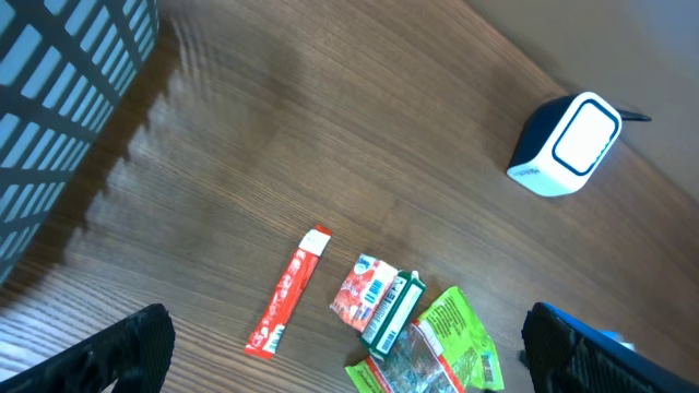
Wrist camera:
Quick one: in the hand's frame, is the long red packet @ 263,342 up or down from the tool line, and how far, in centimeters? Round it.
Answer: Move the gripper 23 cm down.
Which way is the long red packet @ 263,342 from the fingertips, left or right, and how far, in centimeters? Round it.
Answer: Estimate: 9 cm left.
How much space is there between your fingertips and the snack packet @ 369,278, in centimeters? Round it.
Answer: Close to 28 cm.
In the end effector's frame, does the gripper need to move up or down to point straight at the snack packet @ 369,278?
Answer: Shift down.
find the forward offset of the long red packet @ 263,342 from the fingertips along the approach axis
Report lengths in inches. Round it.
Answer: Around 8 in to go.
